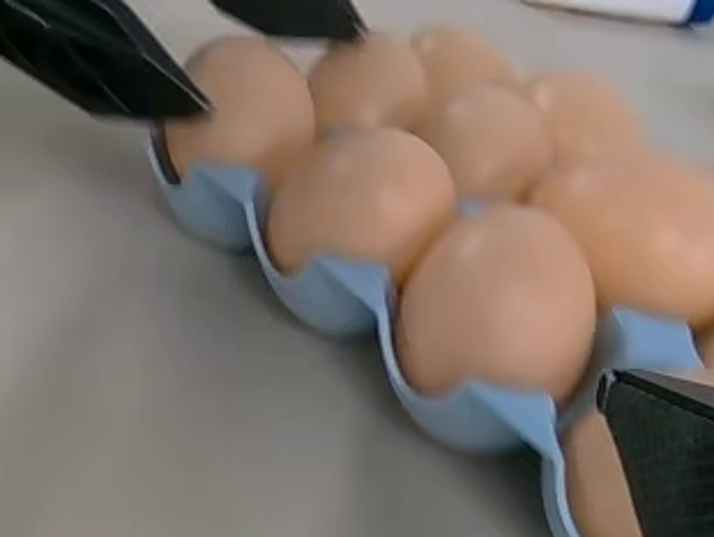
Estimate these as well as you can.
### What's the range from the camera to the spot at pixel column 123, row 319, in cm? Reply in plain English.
The range from the camera to the spot at pixel column 123, row 319 is 22.7 centimeters.

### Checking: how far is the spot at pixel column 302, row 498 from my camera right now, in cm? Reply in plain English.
From the viewpoint of this photo, the spot at pixel column 302, row 498 is 19.2 centimeters away.

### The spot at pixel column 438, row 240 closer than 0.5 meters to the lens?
Yes

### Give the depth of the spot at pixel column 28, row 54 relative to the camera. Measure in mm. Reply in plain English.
The spot at pixel column 28, row 54 appears at a camera distance of 227 millimeters.

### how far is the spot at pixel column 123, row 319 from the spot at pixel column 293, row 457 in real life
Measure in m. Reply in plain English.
The spot at pixel column 293, row 457 and the spot at pixel column 123, row 319 sit about 0.060 meters from each other.

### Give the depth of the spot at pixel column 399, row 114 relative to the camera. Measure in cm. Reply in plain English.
The camera is separated from the spot at pixel column 399, row 114 by 27.6 centimeters.

